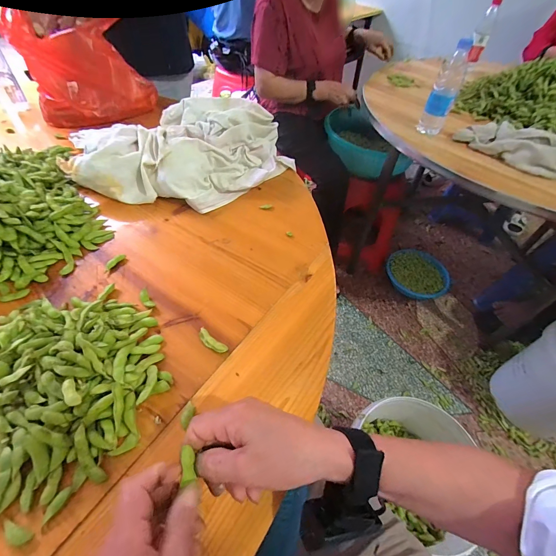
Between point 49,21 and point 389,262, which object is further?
point 389,262

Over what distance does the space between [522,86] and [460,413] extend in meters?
1.103

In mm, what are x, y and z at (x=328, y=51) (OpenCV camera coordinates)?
(191, -849, 1134)

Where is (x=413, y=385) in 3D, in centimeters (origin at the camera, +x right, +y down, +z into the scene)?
(52.2, 41.4, 115.6)

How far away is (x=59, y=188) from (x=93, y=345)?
1.166ft

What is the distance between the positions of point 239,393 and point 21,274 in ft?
1.162

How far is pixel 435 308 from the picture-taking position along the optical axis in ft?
4.532

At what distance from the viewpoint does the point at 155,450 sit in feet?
1.004

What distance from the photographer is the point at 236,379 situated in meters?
0.360

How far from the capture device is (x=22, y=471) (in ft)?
0.915

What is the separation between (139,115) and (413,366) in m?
1.265

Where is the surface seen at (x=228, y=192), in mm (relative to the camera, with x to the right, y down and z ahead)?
(-93, -164, 578)

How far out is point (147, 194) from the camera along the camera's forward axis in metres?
0.542

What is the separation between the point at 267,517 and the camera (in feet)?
0.927

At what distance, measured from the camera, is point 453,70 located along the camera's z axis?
741 mm

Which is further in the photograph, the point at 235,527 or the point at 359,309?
the point at 359,309

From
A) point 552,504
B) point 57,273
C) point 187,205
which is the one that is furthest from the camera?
point 187,205

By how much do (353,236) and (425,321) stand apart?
1.645ft

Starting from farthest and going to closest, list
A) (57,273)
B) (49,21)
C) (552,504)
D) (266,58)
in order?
(266,58)
(49,21)
(57,273)
(552,504)

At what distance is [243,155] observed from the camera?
622 millimetres

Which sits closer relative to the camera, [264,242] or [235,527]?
[235,527]

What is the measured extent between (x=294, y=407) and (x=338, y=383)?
2.809 feet

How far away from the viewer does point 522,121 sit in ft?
2.888
